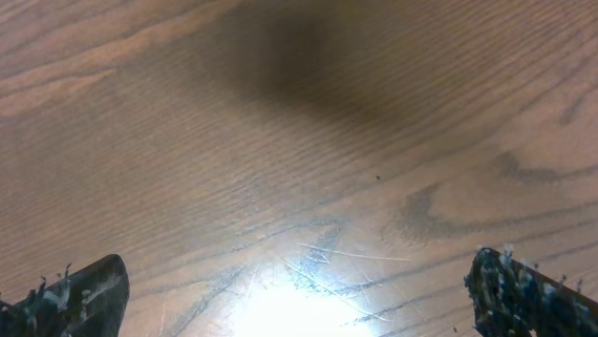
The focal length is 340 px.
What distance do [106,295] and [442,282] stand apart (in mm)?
233

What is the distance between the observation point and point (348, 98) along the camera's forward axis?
25.5 centimetres

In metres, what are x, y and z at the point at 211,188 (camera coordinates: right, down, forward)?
(-0.066, 0.015, 0.257)

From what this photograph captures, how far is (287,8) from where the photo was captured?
0.258m

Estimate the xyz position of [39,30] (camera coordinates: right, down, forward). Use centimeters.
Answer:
(-20.8, -11.0, 26.5)

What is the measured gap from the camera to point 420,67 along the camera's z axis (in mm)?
254

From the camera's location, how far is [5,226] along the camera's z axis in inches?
10.30

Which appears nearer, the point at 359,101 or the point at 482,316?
the point at 482,316

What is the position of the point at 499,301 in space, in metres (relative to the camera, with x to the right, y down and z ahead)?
(0.047, 0.031, 0.080)

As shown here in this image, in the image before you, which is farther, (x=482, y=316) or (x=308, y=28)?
(x=308, y=28)

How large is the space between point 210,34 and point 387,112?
5.83 inches

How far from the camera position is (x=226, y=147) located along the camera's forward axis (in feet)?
0.844

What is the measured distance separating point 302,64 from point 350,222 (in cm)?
12.3

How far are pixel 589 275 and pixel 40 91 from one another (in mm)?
435

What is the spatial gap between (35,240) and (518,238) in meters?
0.366

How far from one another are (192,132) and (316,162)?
0.319 ft

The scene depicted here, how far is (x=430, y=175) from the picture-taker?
251mm

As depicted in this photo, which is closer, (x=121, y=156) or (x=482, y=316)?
(x=482, y=316)

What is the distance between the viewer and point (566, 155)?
0.814 ft

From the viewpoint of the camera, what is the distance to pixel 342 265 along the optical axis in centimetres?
25.2

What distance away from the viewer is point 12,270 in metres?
0.260
